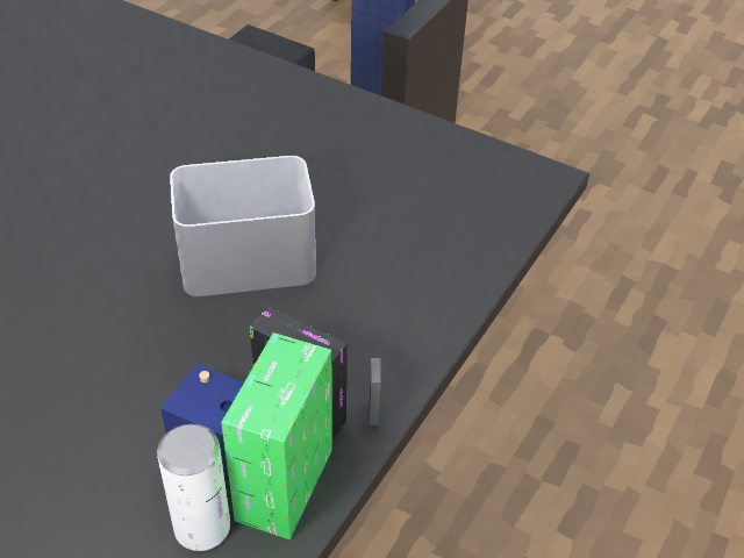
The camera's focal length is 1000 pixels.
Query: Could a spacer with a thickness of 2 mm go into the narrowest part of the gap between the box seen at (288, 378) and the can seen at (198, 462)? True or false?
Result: True
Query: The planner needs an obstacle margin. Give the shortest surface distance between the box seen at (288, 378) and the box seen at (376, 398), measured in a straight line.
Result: Roughly 50 mm
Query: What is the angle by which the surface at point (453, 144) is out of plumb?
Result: Roughly 90°
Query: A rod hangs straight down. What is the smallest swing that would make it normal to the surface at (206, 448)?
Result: Roughly 1°
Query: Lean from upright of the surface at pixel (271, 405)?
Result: Roughly 90°
